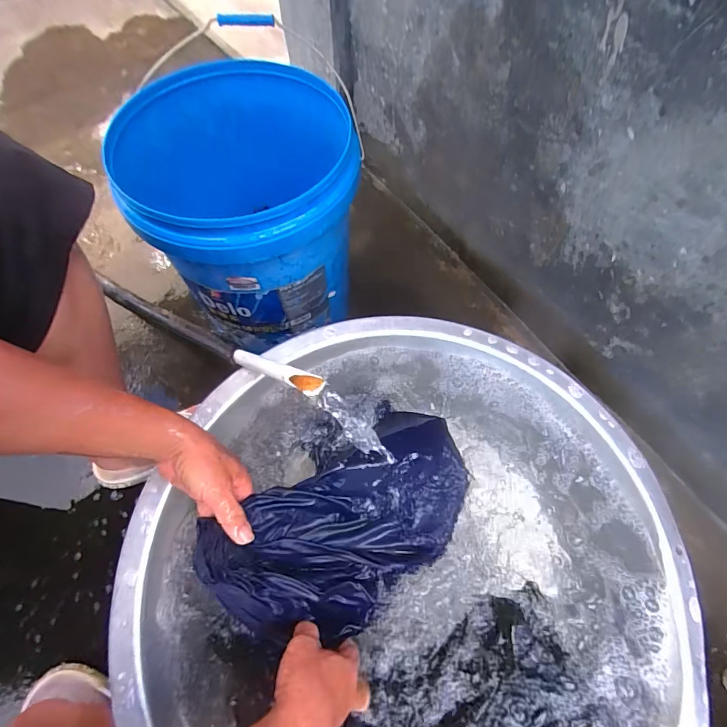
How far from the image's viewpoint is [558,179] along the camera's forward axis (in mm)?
582

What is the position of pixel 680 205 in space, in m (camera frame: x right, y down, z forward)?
(0.366, -0.183, 0.467)

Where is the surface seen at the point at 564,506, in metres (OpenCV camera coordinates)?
(0.258, 0.183, 0.520)

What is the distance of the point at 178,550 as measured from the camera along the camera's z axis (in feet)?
1.624

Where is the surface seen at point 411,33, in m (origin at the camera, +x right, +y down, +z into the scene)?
(0.079, -0.539, 0.660)

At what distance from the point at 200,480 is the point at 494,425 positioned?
1.251 feet

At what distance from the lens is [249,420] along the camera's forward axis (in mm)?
584

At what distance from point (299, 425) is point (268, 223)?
0.895 ft

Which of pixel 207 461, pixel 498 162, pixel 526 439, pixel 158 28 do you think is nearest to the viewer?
pixel 207 461

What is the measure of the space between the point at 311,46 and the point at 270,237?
647mm

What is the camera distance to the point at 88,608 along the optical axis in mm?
599

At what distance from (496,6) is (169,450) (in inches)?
26.41

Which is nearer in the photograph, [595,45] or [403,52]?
[595,45]

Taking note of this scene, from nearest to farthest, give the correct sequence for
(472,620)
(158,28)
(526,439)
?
(472,620)
(526,439)
(158,28)

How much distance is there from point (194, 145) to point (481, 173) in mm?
490

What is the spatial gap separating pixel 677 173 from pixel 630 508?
40.0 centimetres

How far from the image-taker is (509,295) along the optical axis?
905 mm

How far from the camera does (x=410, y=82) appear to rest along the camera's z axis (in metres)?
0.732

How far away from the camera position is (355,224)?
3.153ft

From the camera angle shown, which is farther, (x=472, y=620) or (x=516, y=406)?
(x=516, y=406)

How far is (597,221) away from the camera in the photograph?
22.41 inches

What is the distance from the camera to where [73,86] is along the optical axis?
125.7 cm
